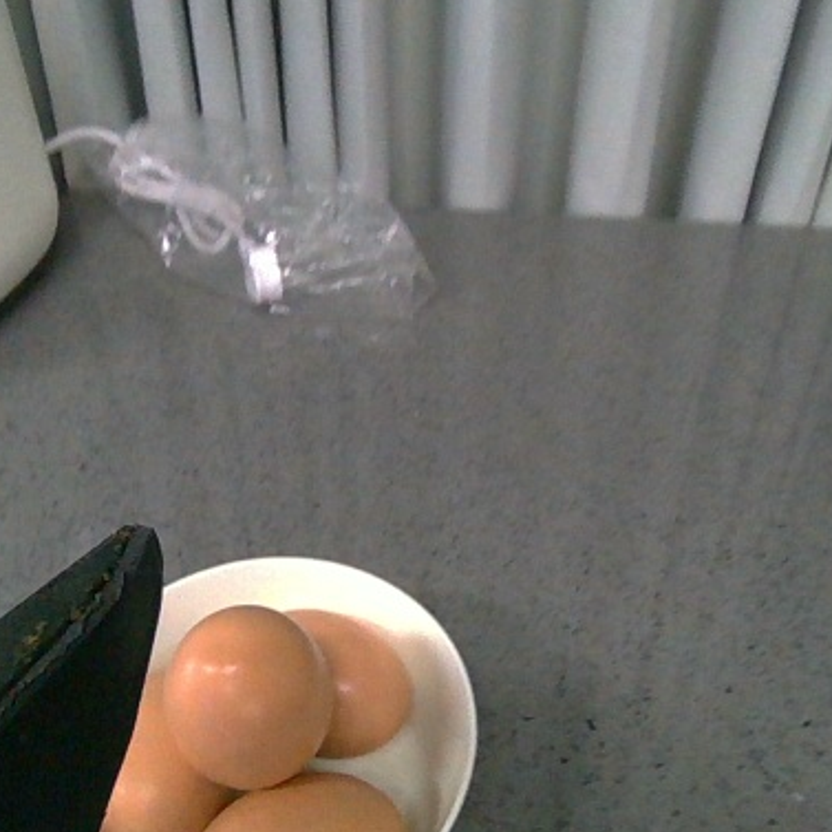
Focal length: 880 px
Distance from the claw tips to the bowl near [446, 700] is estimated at 0.175 m.
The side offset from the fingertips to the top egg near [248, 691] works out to 0.053 m left.
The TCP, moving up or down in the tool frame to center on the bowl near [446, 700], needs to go 0.146 m down.
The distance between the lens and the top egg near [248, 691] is 0.215 m.
